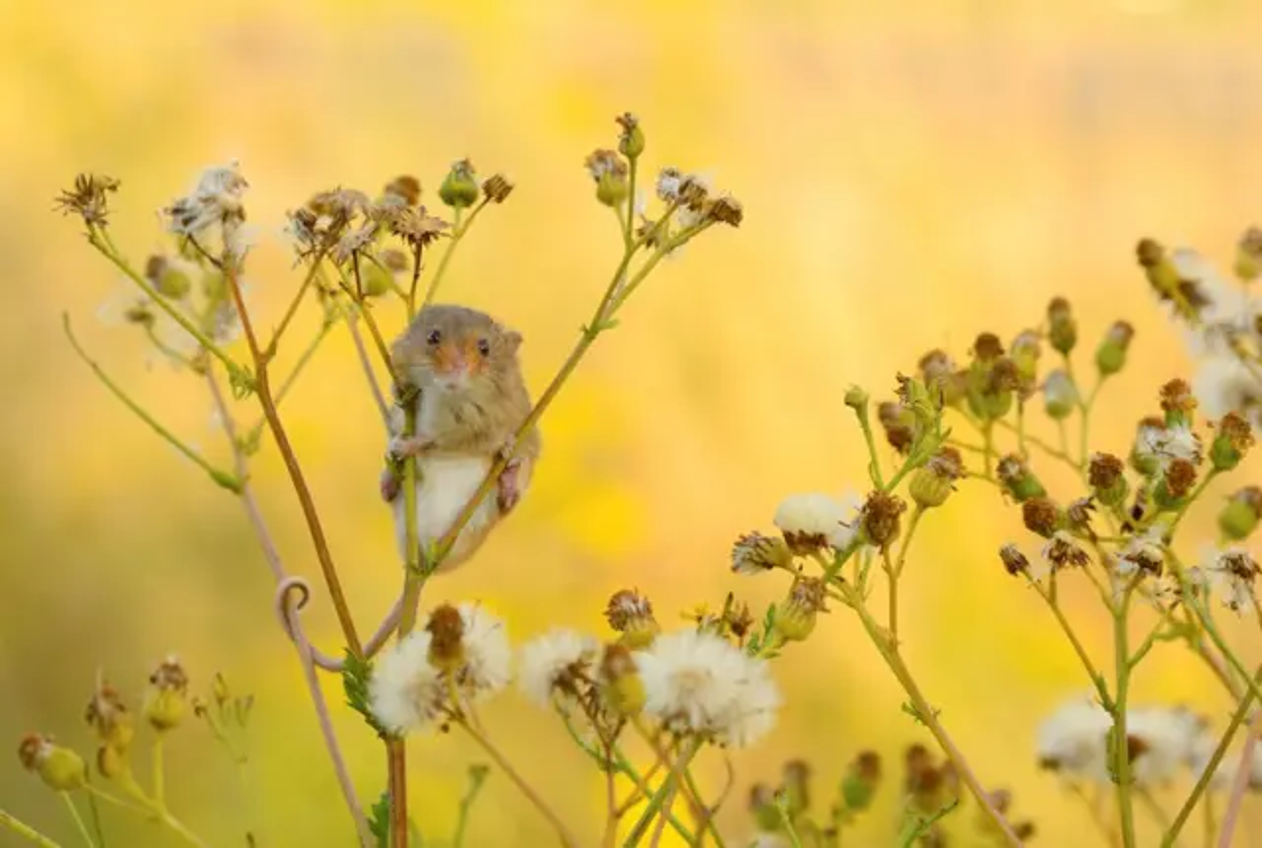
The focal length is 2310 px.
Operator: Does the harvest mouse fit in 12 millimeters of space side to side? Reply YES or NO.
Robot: NO.
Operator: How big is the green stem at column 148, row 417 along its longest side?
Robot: The span of the green stem at column 148, row 417 along its longest direction is 44 millimeters.
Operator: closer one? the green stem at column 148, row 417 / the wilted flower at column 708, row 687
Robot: Between the green stem at column 148, row 417 and the wilted flower at column 708, row 687, the lens is nearest to the wilted flower.
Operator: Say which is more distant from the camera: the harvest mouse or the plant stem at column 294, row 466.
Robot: As for the harvest mouse and the plant stem at column 294, row 466, the farther away is the harvest mouse.
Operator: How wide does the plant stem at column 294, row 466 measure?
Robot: The estimated width of the plant stem at column 294, row 466 is 2 millimeters.
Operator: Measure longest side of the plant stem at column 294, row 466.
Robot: The estimate for the length of the plant stem at column 294, row 466 is 67 millimeters.
